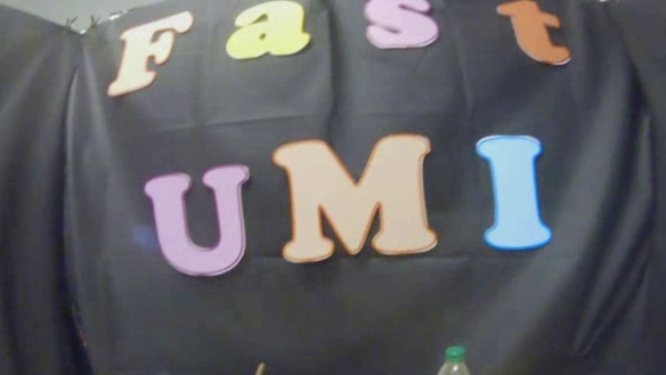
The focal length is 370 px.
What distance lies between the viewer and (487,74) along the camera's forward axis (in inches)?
36.13

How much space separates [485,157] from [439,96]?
0.704 ft

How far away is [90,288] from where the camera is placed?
2.980 feet

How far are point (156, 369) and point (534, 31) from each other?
63.60 inches

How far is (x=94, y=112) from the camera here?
105.5 cm

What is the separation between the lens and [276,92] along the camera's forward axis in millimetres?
979

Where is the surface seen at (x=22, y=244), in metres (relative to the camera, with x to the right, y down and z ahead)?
(-0.868, 0.109, 0.776)

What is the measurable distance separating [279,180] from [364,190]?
20.9 cm

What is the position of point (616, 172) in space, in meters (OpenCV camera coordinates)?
(0.726, -0.103, 0.775)

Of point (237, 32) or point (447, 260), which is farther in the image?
point (237, 32)

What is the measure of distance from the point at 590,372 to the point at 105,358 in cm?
139.4

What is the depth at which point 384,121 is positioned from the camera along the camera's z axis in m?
0.927

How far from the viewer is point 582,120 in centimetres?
84.9

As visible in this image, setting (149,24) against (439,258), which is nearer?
(439,258)

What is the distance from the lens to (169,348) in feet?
2.899

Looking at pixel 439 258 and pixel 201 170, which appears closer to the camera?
pixel 439 258

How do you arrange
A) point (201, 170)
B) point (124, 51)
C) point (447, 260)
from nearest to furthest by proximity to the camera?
point (447, 260) → point (201, 170) → point (124, 51)

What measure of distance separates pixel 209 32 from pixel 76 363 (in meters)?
1.238

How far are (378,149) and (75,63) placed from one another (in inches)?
46.95

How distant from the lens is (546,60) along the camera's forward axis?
35.76 inches

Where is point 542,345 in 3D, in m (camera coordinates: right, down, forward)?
(0.523, 0.408, 0.733)

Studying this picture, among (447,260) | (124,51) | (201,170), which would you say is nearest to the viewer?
(447,260)

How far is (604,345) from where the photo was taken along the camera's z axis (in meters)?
0.701
